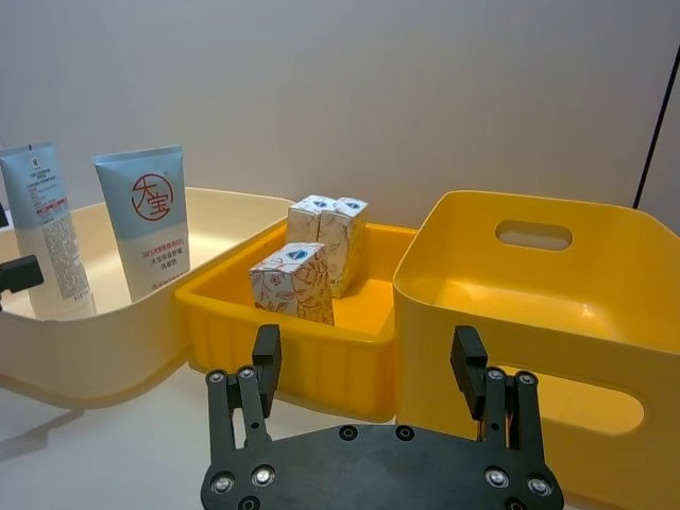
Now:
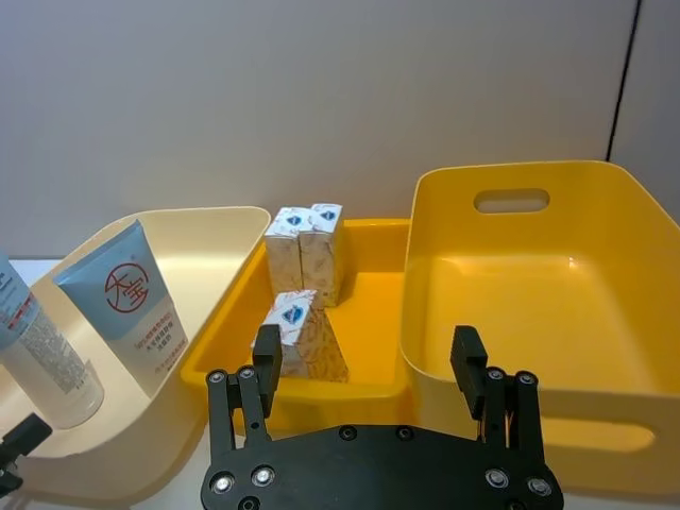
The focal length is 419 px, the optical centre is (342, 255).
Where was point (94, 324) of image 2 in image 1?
[112, 216]
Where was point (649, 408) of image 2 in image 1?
[640, 367]
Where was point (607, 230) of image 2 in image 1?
[627, 276]
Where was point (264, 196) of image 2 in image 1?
[297, 190]
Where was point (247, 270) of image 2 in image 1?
[263, 238]
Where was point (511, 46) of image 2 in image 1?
[553, 82]
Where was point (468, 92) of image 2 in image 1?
[506, 120]
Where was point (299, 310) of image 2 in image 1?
[303, 253]
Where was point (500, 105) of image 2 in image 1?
[535, 137]
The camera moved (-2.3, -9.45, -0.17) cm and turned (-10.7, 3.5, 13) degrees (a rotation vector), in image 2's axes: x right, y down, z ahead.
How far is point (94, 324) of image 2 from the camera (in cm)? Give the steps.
In image 1: (112, 216)
Lens distortion: small
Without the rotation = (112, 216) rotated by (10.7, -3.5, -13) degrees = (59, 193)
Disparity in y = 193 - 324 = -131 px
Pixels from centre = 193 - 255 = -62 px
Depth = (focal length * move down - pixels from centre * move ahead) / disparity = (419 * (-9.45) - (-62) * (-0.17)) / (-131) = (-3959.55 - 10.54) / (-131) = -3970.09 / (-131) = 30.3 cm
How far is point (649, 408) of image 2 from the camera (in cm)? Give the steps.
In image 1: (640, 367)
Lens distortion: small
Without the rotation = (640, 367) rotated by (10.7, -3.5, -13) degrees = (606, 222)
Disparity in y = 222 - 408 = -186 px
Pixels from centre = 222 - 255 = -33 px
Depth = (focal length * move down - pixels from centre * move ahead) / disparity = (419 * (-9.45) - (-33) * (-0.17)) / (-186) = (-3959.55 - 5.61) / (-186) = -3965.16 / (-186) = 21.3 cm
